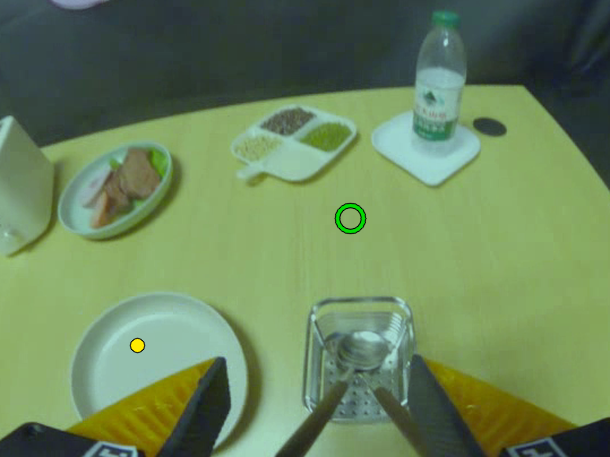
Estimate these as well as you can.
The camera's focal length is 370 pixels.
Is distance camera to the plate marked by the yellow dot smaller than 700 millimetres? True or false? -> true
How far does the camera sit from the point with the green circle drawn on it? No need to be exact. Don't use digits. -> four hundred fifty-three millimetres
